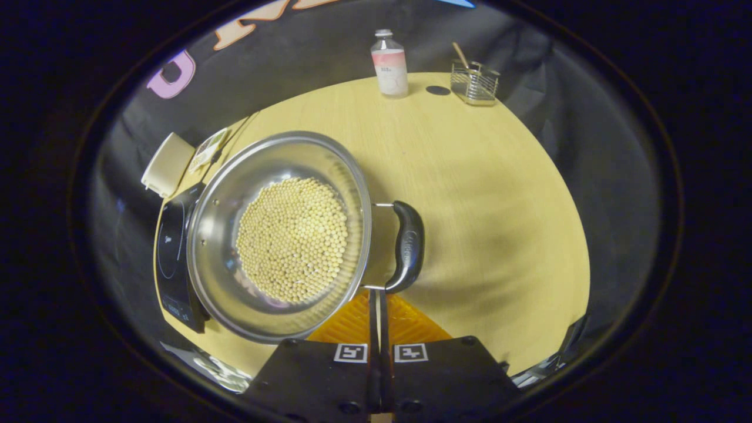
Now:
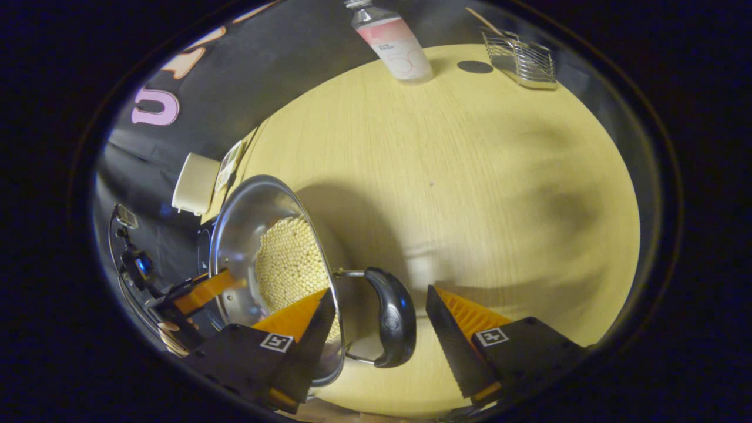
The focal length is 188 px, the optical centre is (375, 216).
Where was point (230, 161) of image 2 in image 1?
[211, 144]
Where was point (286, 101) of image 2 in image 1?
[281, 99]
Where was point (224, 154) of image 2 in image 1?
[203, 140]
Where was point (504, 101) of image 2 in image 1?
[454, 113]
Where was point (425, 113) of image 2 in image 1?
[400, 116]
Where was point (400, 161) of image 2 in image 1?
[383, 141]
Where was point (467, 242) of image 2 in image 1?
[432, 184]
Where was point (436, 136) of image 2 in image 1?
[407, 129]
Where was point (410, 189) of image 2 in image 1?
[391, 156]
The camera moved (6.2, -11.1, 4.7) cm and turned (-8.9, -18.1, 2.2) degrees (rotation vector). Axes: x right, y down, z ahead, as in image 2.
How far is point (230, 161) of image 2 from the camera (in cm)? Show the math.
Match in image 1: (211, 144)
Lens distortion: too large to triangulate
Estimated depth ≈ 41.9 cm
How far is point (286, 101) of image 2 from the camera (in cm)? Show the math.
Match in image 1: (281, 99)
Lens distortion: too large to triangulate
Estimated depth ≈ 35.9 cm
